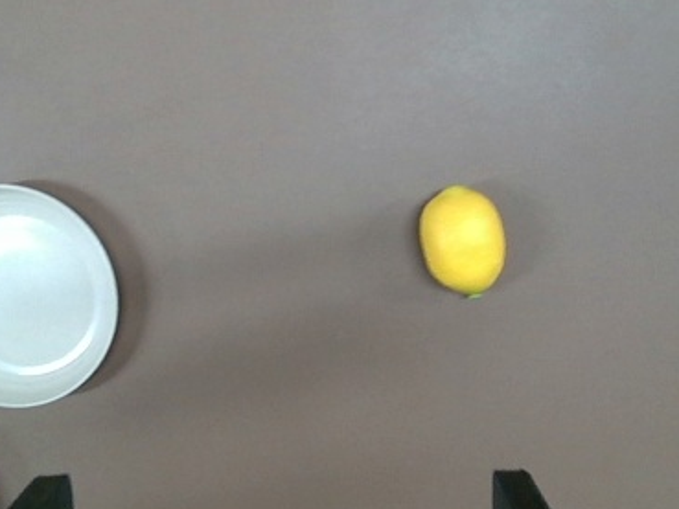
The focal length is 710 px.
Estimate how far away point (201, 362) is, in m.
0.630
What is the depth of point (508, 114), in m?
0.578
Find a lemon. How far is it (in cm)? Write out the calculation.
Pixel: (460, 228)
Endpoints: (462, 186), (462, 293)
Apparent size = 293 - 186 = 107 px
Real size: about 8.3 cm
Distance = focal length * real size / apparent size = 710 * 8.3 / 107 = 55.1 cm
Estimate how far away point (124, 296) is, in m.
0.628
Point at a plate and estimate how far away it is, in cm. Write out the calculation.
Pixel: (6, 285)
Endpoints: (8, 186), (8, 407)
Apparent size = 407 - 186 = 221 px
Real size: about 19.6 cm
Distance = focal length * real size / apparent size = 710 * 19.6 / 221 = 63.0 cm
